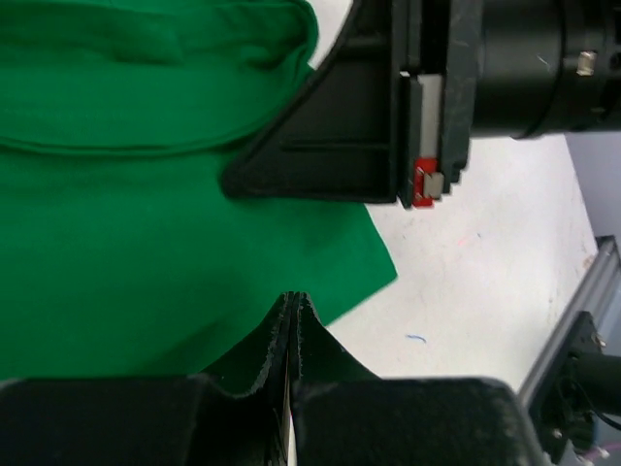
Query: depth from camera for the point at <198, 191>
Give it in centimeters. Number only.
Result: 17.9
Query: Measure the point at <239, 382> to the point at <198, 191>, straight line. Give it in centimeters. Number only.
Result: 12.7
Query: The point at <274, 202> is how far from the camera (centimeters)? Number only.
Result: 20.1
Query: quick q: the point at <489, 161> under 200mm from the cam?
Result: Nope.
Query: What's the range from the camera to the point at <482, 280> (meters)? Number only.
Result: 0.360
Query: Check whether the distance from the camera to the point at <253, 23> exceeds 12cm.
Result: Yep.
